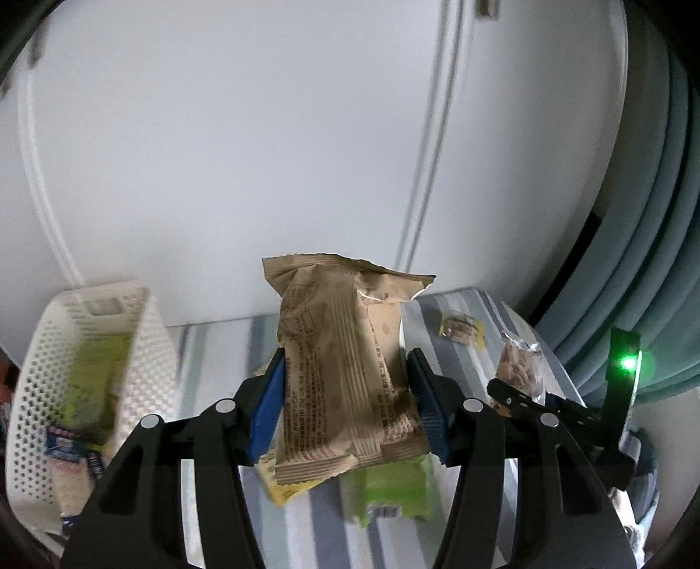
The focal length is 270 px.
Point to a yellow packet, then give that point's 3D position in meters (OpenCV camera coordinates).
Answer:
(285,489), at (-0.055, 0.182, 0.189)

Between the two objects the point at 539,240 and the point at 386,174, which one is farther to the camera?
the point at 539,240

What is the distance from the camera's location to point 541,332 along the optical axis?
420mm

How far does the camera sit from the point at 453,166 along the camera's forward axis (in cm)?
26.3

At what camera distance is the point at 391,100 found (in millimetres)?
202

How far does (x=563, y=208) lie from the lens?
352mm

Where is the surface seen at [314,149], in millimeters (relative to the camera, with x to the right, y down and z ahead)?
(-29, -122, 221)

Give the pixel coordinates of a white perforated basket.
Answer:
[148, 350]

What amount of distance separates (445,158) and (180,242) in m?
0.29

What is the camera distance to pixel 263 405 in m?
0.08

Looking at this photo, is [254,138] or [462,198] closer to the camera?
[254,138]

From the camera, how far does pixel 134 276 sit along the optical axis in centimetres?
24.6

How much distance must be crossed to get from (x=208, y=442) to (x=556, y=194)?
0.50 meters

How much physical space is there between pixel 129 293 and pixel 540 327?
643 millimetres

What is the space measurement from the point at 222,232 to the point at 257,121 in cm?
11.6

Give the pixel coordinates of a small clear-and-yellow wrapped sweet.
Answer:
(461, 328)

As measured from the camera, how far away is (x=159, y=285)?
0.871 ft

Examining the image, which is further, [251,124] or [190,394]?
[190,394]

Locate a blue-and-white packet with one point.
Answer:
(72,451)

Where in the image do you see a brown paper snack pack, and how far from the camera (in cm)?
(345,367), 9.8 cm

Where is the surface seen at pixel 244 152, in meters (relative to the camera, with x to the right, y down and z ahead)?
(-0.089, -0.116, 0.205)

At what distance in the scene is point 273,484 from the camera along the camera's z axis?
0.624 feet

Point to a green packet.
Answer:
[94, 385]
